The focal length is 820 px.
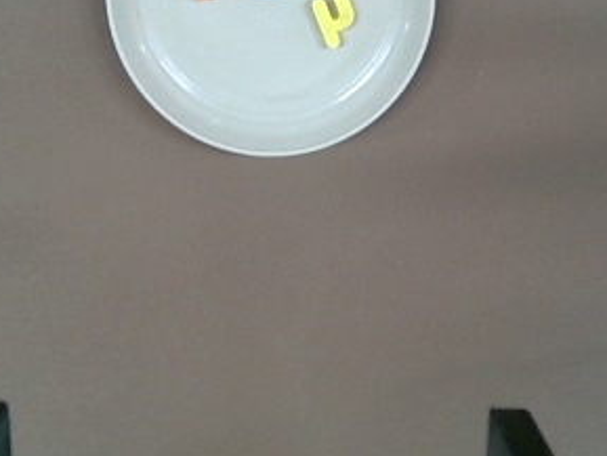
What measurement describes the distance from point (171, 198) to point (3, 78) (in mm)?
134

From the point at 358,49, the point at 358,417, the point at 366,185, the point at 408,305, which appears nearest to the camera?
the point at 358,49

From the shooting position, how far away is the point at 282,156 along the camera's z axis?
0.542m

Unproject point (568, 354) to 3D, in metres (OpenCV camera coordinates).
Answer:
(0.195, 0.092, 0.612)

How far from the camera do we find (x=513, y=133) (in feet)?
1.769

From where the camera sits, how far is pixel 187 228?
563 millimetres

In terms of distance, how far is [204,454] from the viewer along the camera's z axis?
64.2cm

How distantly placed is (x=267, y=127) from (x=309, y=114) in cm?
2.8

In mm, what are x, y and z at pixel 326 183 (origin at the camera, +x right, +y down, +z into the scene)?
(16, -31, 552)

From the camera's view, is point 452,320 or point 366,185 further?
point 452,320

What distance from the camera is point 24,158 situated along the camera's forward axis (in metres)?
0.539

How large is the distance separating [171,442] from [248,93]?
0.922 feet

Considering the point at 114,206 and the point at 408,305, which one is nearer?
the point at 114,206

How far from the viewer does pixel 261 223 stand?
56.3 centimetres

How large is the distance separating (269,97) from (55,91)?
0.455 feet

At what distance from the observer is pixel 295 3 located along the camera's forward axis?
19.50 inches

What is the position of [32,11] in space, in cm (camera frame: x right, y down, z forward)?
(-17.0, -13.6, 49.8)

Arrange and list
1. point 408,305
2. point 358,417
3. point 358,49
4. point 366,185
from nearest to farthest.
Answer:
point 358,49 → point 366,185 → point 408,305 → point 358,417

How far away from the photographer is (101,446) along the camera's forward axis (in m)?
0.637

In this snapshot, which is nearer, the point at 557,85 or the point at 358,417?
the point at 557,85

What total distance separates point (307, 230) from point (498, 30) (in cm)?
18.5

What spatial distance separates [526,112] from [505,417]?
16.50 inches

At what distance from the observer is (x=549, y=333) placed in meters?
0.604
